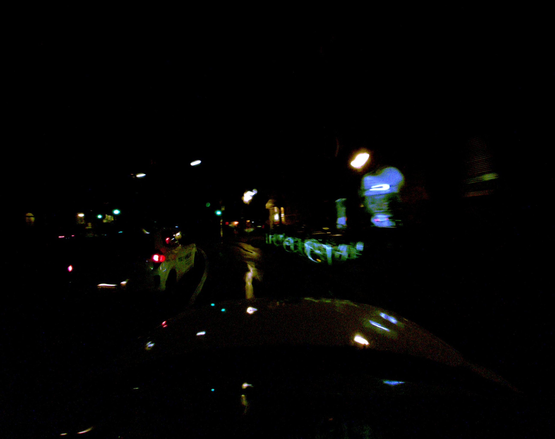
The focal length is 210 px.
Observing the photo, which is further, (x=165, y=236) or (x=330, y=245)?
(x=330, y=245)

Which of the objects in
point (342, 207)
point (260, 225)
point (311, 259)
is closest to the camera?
point (311, 259)

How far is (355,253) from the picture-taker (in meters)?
6.37

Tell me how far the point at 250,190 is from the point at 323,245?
55.3 metres

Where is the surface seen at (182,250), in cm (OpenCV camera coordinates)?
(-246, 79, 516)

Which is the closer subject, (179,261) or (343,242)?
(179,261)

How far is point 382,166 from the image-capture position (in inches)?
418

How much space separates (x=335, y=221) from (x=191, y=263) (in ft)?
34.1

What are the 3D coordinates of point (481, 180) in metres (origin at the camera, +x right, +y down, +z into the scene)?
(6.42, -1.20, 6.67)

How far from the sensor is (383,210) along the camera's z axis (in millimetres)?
10452

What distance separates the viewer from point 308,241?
746 cm

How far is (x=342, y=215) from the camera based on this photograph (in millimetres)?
13747

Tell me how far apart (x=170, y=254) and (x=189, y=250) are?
1.51 metres

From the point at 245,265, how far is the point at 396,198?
24.7 ft

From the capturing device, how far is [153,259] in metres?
3.70

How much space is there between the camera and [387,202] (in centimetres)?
1026

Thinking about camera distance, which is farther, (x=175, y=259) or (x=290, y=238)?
(x=290, y=238)

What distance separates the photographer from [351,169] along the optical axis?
41.1ft

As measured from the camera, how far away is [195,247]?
6.23 m

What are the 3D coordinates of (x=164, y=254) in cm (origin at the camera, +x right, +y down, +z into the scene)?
(-231, 70, 409)

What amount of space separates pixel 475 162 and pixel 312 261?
6.17 metres

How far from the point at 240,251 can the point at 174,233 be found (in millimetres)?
5315

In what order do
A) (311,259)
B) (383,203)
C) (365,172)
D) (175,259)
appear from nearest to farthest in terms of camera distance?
(175,259) < (311,259) < (383,203) < (365,172)
